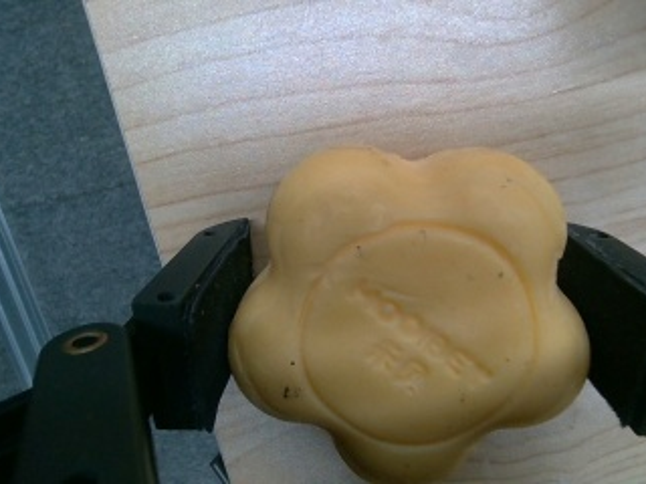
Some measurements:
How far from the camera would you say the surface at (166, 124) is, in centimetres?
Around 10.1 centimetres.
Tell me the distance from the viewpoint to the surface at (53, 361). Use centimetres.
Around 6.5 centimetres.
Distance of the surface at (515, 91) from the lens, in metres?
Around 0.092 metres.
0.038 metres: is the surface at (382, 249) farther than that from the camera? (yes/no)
Yes.
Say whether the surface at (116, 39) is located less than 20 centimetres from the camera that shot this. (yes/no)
Yes.
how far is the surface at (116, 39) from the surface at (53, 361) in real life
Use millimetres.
Around 70 millimetres.
